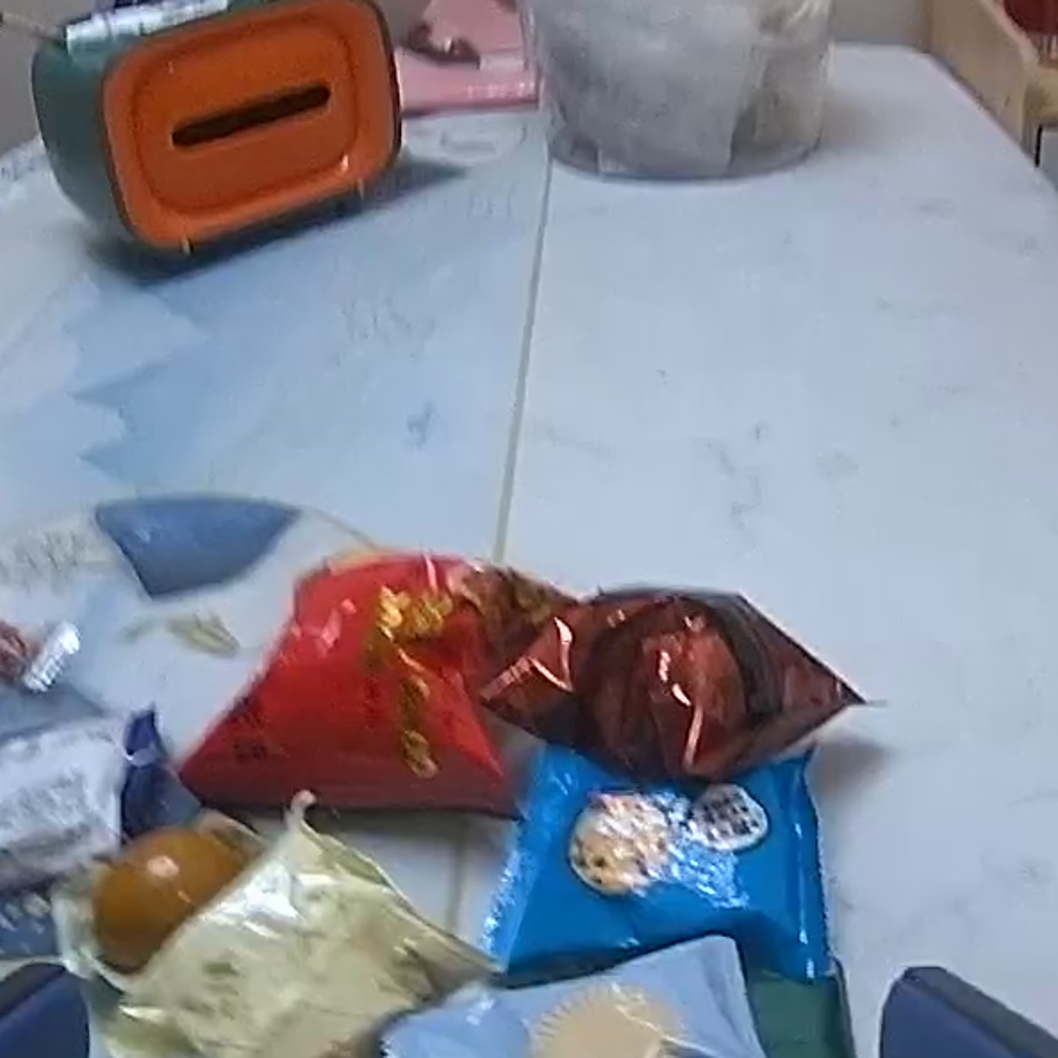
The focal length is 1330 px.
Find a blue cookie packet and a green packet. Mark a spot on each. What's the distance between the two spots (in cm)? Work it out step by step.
Blue cookie packet: at (612, 867), depth ≈ 32.7 cm
Green packet: at (801, 1012), depth ≈ 30.5 cm
Gap across the image ≈ 5.5 cm
Depth gap = 32.7 - 30.5 = 2.2 cm
Distance = sqrt(gap across the image^2 + depth gap^2) = sqrt(5.5^2 + 2.2^2) = 5.9 cm
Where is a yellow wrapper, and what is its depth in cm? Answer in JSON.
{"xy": [286, 980], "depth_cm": 29.8}
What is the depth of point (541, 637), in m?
0.37
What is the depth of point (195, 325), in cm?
67.1
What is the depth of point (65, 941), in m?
0.35
